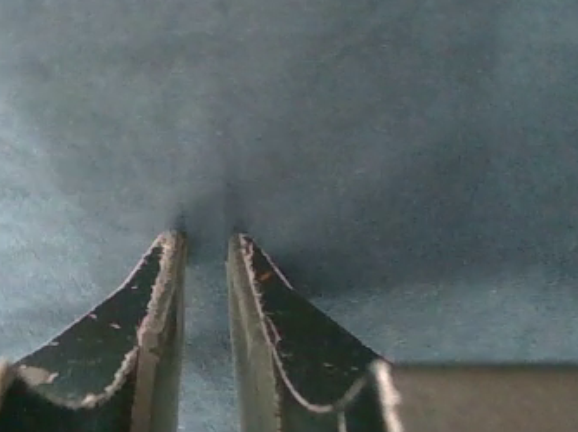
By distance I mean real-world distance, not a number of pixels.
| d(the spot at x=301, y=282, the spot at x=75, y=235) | 2 inches |
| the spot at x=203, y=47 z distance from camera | 5 inches |
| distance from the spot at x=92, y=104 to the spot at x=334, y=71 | 2 inches |
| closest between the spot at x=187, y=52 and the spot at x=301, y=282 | the spot at x=187, y=52 |
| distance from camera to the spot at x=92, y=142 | 6 inches |
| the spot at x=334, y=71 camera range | 5 inches |
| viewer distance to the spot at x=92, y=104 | 5 inches |
